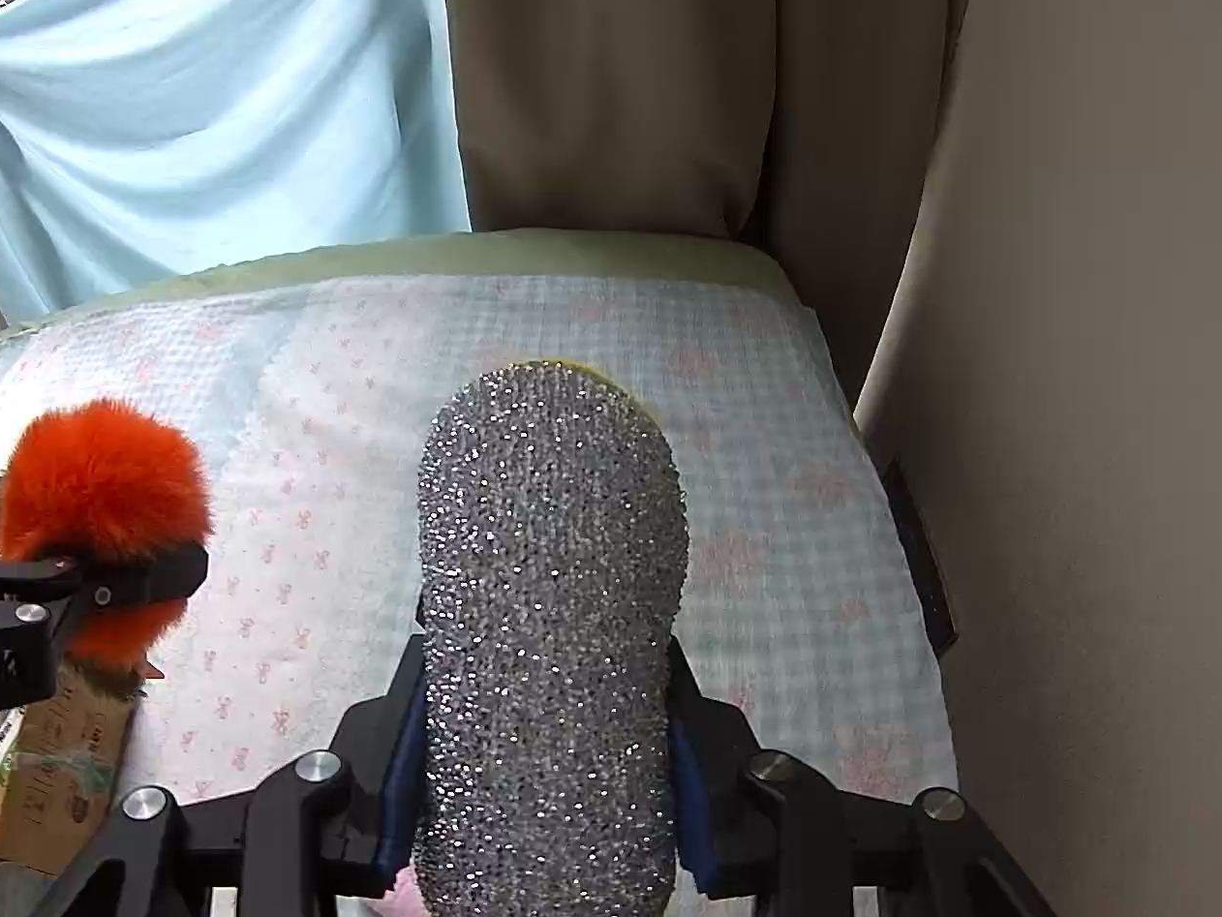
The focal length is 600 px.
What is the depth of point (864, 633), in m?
0.323
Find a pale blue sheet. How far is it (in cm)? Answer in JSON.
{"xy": [199, 94], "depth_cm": 68.3}
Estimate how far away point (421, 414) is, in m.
0.477
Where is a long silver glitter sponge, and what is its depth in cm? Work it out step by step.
Location: (548, 617)
Edges: (426, 674), (668, 685)
Size in pixels = sqrt((668 - 426)^2 + (685 - 674)^2) = 242 px
Real size ≈ 4.0 cm
Depth = focal length * real size / size in pixels = 600 * 4.0 / 242 = 9.9 cm
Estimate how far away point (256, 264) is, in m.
0.707
